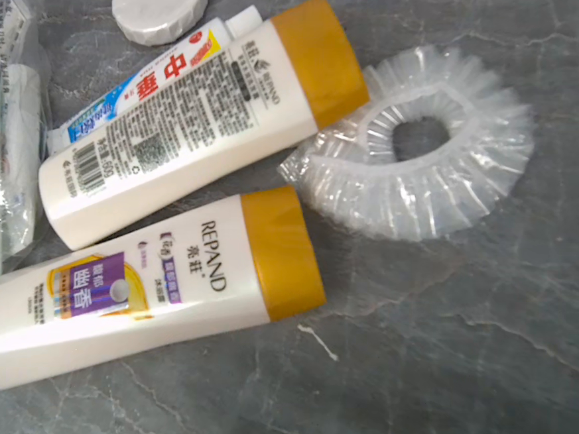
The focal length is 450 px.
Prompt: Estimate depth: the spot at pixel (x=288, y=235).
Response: The range from the camera to the spot at pixel (x=288, y=235) is 5.4 inches.

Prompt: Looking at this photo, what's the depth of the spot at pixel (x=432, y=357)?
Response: The spot at pixel (x=432, y=357) is at a depth of 5.7 inches.

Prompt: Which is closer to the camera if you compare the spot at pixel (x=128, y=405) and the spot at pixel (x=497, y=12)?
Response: Of the spot at pixel (x=128, y=405) and the spot at pixel (x=497, y=12), nearest the camera position is the spot at pixel (x=128, y=405).

